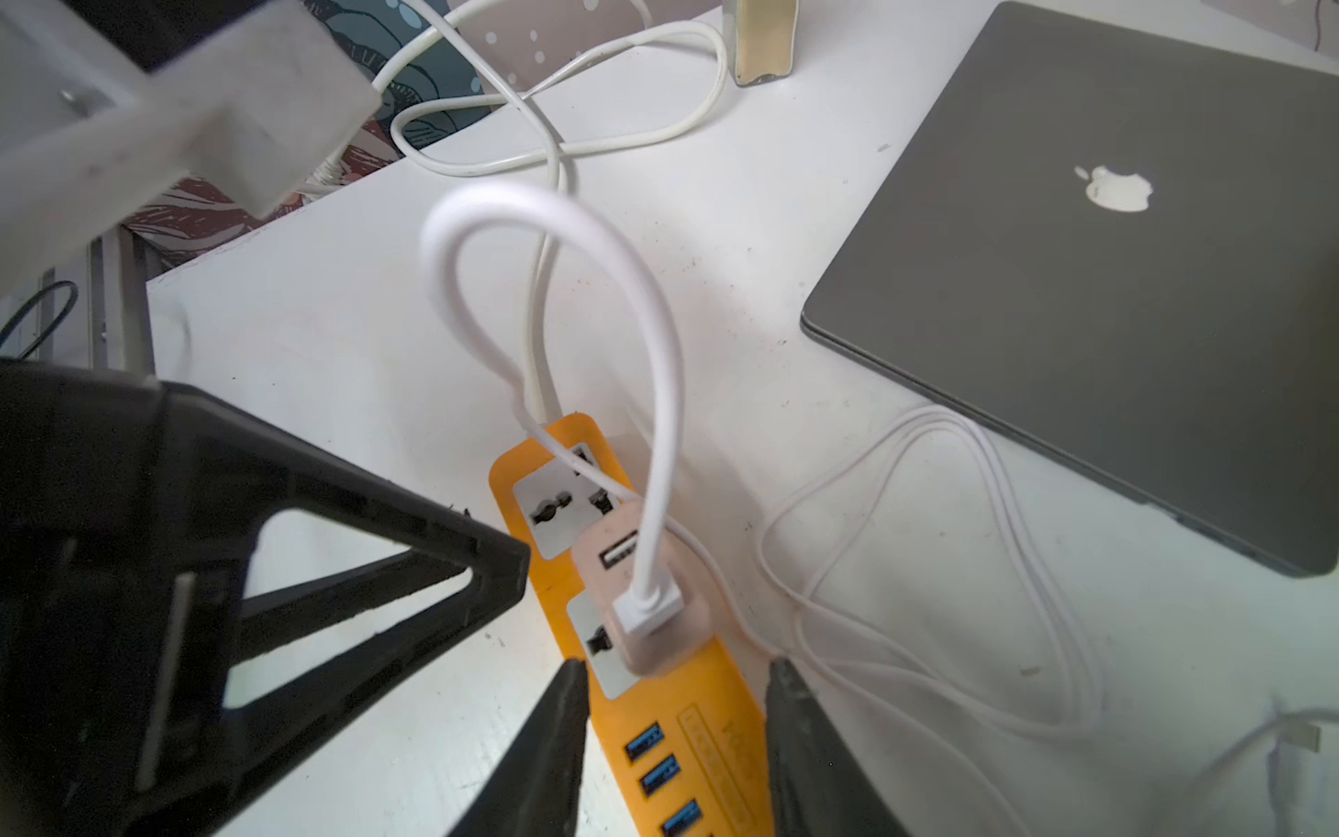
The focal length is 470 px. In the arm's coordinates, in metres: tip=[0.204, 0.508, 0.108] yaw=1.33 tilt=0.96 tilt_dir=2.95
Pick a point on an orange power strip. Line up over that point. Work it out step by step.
Orange power strip: at (681, 736)
Going straight down, the gripper lands at: (684, 684)
Error right in the picture ≈ -0.001 m
Error up in the picture ≈ -0.014 m
Picture right, in the arm's axes = (cos(yaw), sin(yaw)) = (cos(1.33), sin(1.33)) = (0.238, 0.971)
Picture up, in the arm's axes = (-sin(yaw), cos(yaw)) = (-0.971, 0.238)
Move = error right × picture right + error up × picture up = -0.001 × (0.238, 0.971) + (-0.014) × (-0.971, 0.238) = (0.013, -0.004) m
New position = tip + move = (0.204, 0.508) + (0.013, -0.004) = (0.217, 0.504) m
Length of the move = √(0.013² + (-0.004)²) = 0.014 m
Lined up already (within 0.02 m)? 0.014 < 0.02, so yes
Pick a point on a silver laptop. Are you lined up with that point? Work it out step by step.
Silver laptop: at (1085, 266)
Going straight down, the gripper lands at: (684, 684)
Error right in the picture ≈ 0.197 m
Error up in the picture ≈ 0.172 m
Picture right, in the arm's axes = (cos(yaw), sin(yaw)) = (cos(1.33), sin(1.33)) = (0.238, 0.971)
Picture up, in the arm's axes = (-sin(yaw), cos(yaw)) = (-0.971, 0.238)
Move = error right × picture right + error up × picture up = 0.197 × (0.238, 0.971) + 0.172 × (-0.971, 0.238) = (-0.120, 0.232) m
New position = tip + move = (0.204, 0.508) + (-0.120, 0.232) = (0.084, 0.740) m
Length of the move = √((-0.120)² + 0.232²) = 0.261 m
Lined up (within 0.02 m)? 0.261 ≥ 0.02, so no
